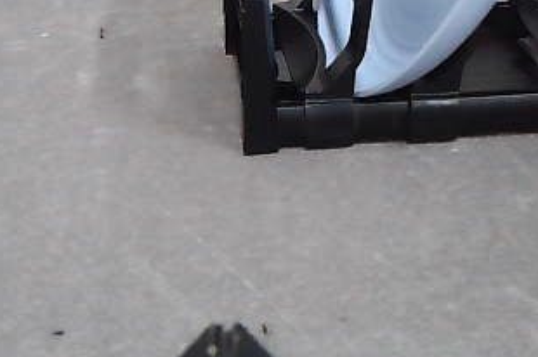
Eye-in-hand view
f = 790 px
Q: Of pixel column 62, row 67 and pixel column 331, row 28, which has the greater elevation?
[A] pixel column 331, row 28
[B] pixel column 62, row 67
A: [A]
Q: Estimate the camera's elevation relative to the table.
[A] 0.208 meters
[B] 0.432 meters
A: [A]
